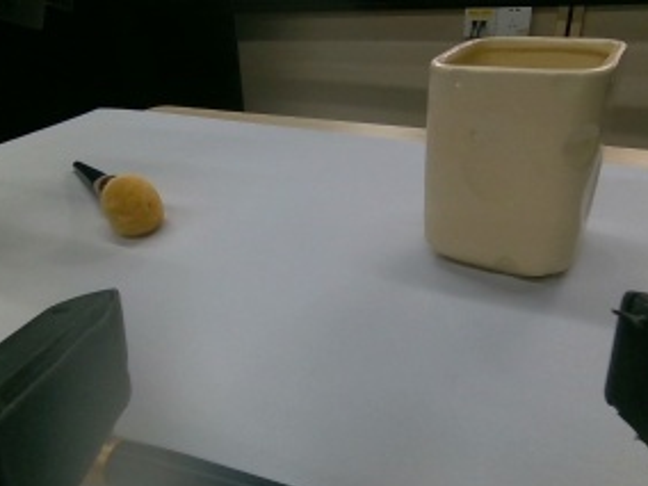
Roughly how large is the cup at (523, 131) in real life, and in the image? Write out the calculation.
True span ≈ 13.3 cm
Edges: (516, 275), (528, 38)
Apparent span = sqrt((528 - 516)^2 + (275 - 38)^2) = 237 px
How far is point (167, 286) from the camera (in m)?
0.293
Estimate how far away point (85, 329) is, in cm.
7.5
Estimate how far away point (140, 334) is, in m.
0.257
